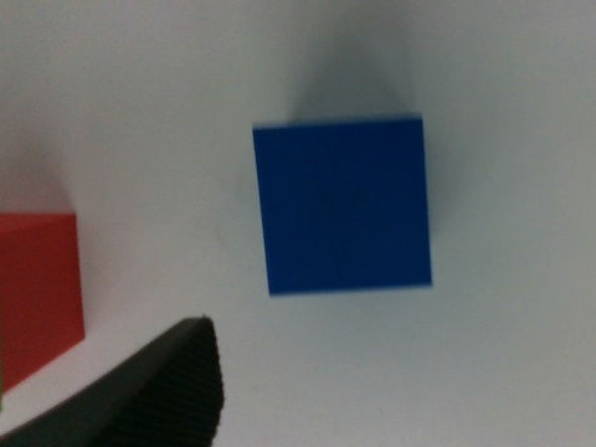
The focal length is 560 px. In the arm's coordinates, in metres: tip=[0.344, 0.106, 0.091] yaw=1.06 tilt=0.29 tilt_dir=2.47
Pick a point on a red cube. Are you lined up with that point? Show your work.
Red cube: at (35, 237)
Going straight down, the gripper lands at: (394, 293)
Offset right in the image ≈ -0.120 m
Offset up in the image ≈ 0.024 m
Image right, in the arm's axes = (cos(yaw), sin(yaw)) = (cos(1.06), sin(1.06)) = (0.489, 0.872)
Image up, in the arm's axes = (-sin(yaw), cos(yaw)) = (-0.872, 0.489)
Move = offset right × image right + offset up × image up = -0.120 × (0.489, 0.872) + 0.024 × (-0.872, 0.489) = (-0.080, -0.093) m
Goal = tip + move = (0.344, 0.106) + (-0.080, -0.093) = (0.264, 0.013) m
Length of the move = √((-0.080)² + (-0.093)²) = 0.123 m
Lined up (within 0.02 m)? 0.123 ≥ 0.02, so no
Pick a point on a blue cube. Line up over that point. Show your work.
Blue cube: at (342, 169)
Going straight down, the gripper lands at: (394, 293)
Offset right in the image ≈ -0.017 m
Offset up in the image ≈ 0.045 m
Image right, in the arm's axes = (cos(yaw), sin(yaw)) = (cos(1.06), sin(1.06)) = (0.489, 0.872)
Image up, in the arm's axes = (-sin(yaw), cos(yaw)) = (-0.872, 0.489)
Move = offset right × image right + offset up × image up = -0.017 × (0.489, 0.872) + 0.045 × (-0.872, 0.489) = (-0.048, 0.007) m
Goal = tip + move = (0.344, 0.106) + (-0.048, 0.007) = (0.296, 0.113) m
Length of the move = √((-0.048)² + 0.007²) = 0.049 m
Lined up already (within 0.02 m)? 0.049 ≥ 0.02, so no
